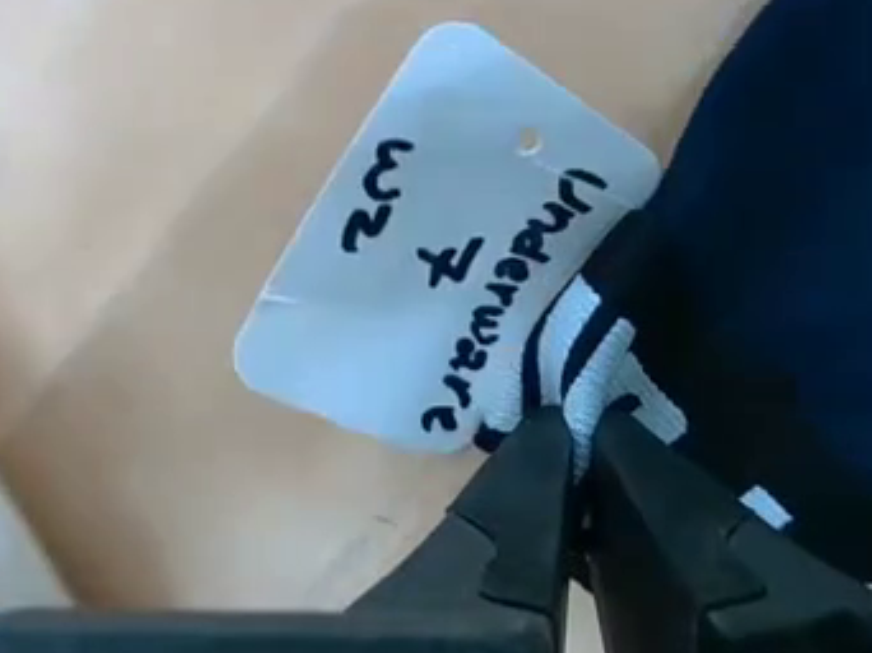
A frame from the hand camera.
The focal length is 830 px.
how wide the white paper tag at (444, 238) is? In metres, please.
I'd put it at 0.034m.
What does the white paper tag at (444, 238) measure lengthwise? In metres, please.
Looks like 0.054m.
